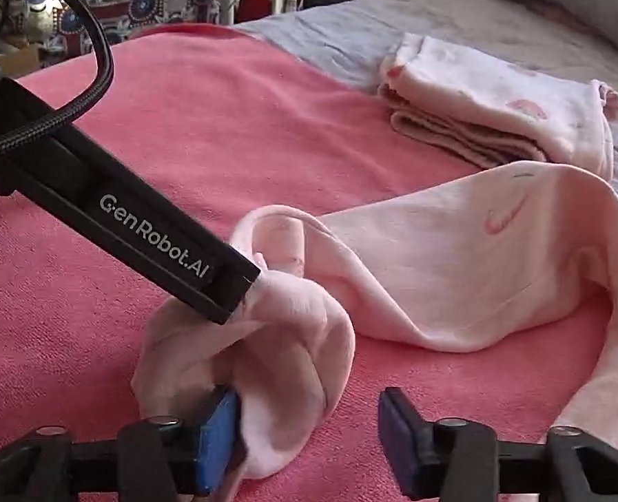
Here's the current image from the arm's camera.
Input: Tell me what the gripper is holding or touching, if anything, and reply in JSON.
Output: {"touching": ["light pink fabric"]}
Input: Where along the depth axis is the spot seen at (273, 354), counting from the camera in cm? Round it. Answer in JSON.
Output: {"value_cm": 14}
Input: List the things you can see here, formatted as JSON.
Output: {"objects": ["black arm labelled GenRobot.AI", "braided black cable", "black gripper fingers with blue pads", "light pink garment or cloth", "folded pale pink fabric", "bright pink blanket", "gray bedding", "patterned fabric in the background"]}
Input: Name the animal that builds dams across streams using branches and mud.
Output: The beaver builds dams across streams using branches and mud.
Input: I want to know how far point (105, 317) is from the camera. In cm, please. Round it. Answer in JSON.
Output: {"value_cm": 19}
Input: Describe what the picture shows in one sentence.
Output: A robotic gripper is handling a light pink piece of fabric on a bright pink blanket, with a folded pale pink fabric lying nearby on gray bedding.
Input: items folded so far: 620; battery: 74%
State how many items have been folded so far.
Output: 620 items have been folded so far.
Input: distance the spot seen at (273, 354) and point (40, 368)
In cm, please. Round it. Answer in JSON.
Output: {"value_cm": 9}
